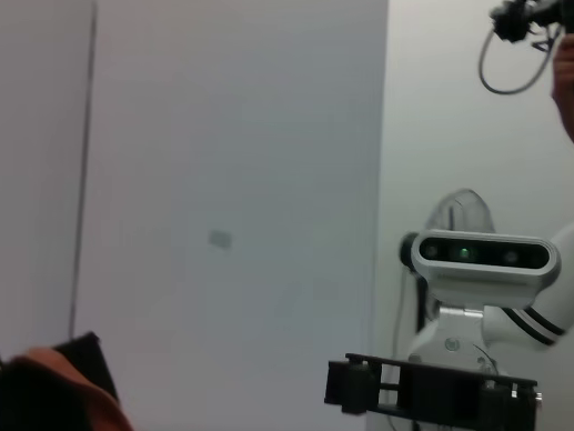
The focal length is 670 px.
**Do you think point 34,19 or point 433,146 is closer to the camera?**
point 34,19

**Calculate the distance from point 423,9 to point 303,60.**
about 1.729 m

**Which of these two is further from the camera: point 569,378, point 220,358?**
point 569,378

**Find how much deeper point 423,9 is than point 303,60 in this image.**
about 1.574 m

